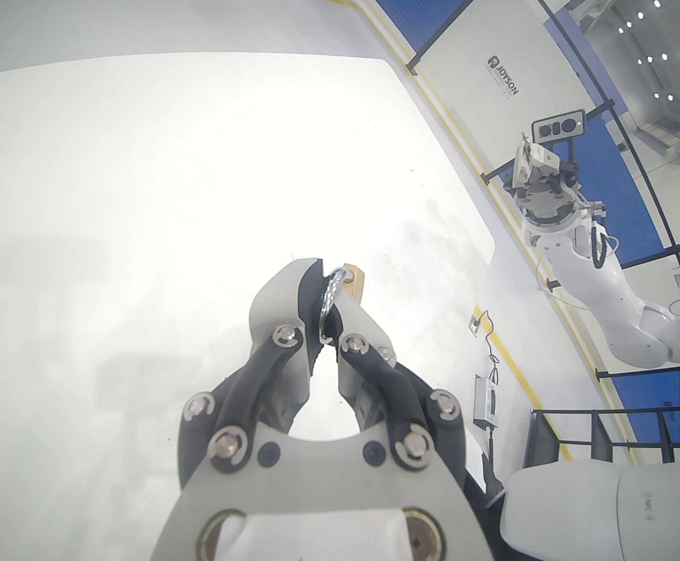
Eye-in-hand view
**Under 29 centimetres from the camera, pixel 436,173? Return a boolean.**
False

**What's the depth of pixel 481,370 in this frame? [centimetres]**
~160.8 centimetres.

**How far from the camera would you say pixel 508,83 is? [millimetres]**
~2167 millimetres.

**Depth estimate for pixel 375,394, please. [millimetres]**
~73 millimetres.

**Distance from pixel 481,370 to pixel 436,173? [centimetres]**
~148.7 centimetres.

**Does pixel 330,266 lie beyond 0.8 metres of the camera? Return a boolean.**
False

